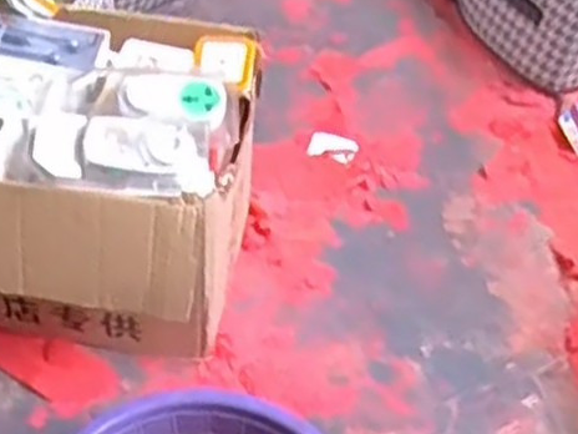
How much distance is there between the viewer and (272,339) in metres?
1.112

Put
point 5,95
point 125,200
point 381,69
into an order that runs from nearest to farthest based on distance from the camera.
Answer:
point 125,200
point 5,95
point 381,69

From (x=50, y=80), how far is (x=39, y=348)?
32.8cm

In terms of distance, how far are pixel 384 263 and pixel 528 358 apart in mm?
207

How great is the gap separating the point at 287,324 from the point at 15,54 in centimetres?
44.5

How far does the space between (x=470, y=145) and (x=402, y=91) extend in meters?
0.157

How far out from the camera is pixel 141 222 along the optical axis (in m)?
0.870

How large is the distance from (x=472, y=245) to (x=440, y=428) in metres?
0.288

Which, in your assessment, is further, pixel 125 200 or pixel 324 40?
pixel 324 40

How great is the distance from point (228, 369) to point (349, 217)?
0.992ft

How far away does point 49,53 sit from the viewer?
1018 mm

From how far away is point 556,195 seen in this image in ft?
4.282

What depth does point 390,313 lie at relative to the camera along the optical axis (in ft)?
3.770

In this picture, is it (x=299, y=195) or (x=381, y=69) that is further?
(x=381, y=69)

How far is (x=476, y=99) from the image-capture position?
1.442 m

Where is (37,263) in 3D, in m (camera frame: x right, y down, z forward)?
(-0.246, 0.046, 0.903)

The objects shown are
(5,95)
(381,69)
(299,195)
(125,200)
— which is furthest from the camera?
(381,69)

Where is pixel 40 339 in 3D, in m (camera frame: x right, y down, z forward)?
(-0.295, 0.146, 1.089)

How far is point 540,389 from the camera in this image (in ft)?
3.546

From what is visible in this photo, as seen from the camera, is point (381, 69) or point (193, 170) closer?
point (193, 170)

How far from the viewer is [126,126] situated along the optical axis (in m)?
0.892

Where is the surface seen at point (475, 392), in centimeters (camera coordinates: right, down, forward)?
(20.0, 19.3, 106.9)

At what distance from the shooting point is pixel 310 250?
1.221 meters
